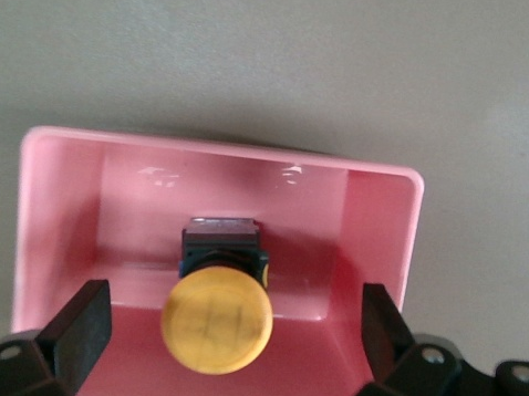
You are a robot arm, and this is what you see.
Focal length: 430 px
In the wrist image, what vertical offset does the pink bin at pixel (133,190) have from the end effector's pointing axis?
A) down 0.026 m
B) up 0.026 m
B
Calculate the tool-frame translation, excluding approach, that aligns the gripper with the yellow button at pixel (216,321). Measure in m.
Left 0.007 m / down 0.003 m
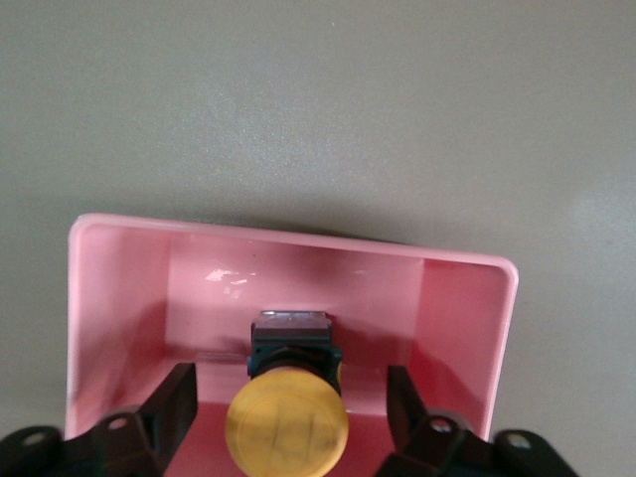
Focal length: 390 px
In the wrist image, what vertical offset does the pink bin at pixel (448,299) have from the end effector's pointing axis?
A) up 0.032 m
B) down 0.032 m
A
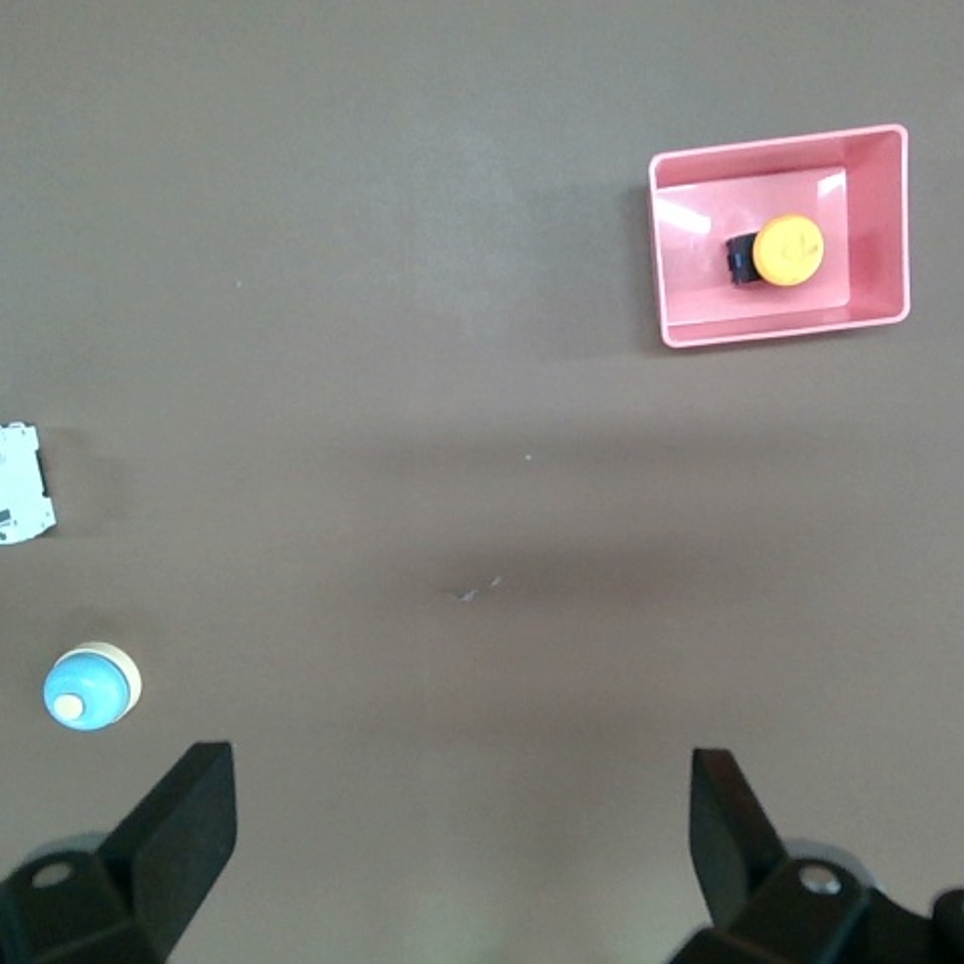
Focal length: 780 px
In the wrist image, what vertical offset does the yellow button at pixel (792,248) have from the end effector's pointing axis?
A) down 0.160 m
B) up 0.160 m
B
